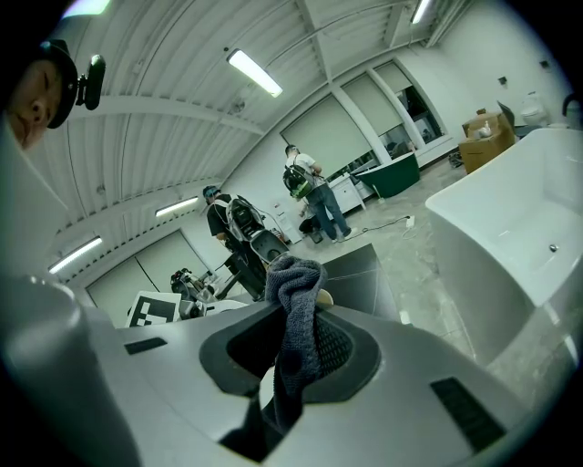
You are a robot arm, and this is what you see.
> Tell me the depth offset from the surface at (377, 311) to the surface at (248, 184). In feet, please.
11.5
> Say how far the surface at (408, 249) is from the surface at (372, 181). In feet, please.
5.3
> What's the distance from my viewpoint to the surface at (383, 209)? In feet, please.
6.8
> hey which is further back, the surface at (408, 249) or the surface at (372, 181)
surface at (372, 181)
